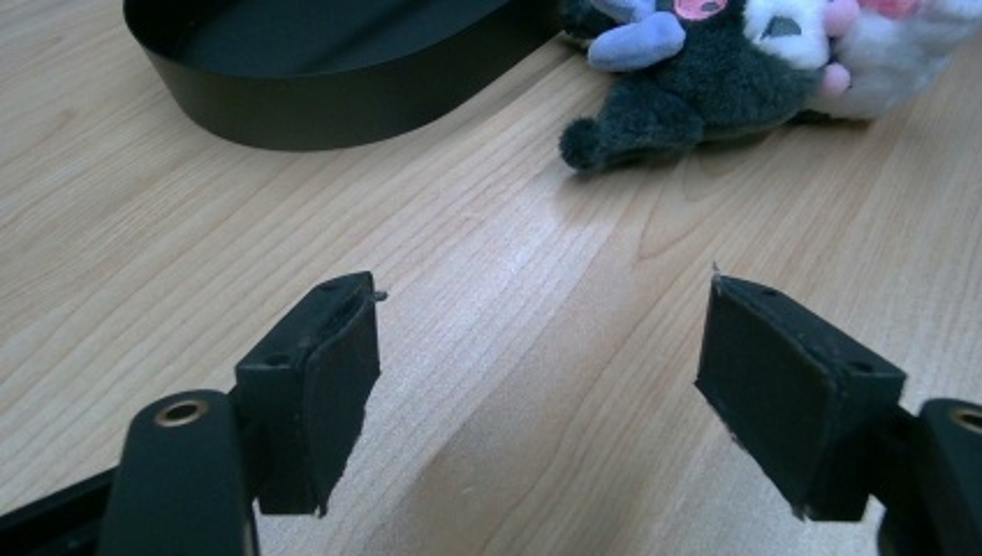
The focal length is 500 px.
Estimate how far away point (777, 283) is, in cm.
14.7
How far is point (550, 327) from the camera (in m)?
0.141
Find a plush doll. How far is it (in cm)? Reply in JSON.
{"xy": [728, 75], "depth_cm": 14.8}
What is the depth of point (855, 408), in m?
0.063
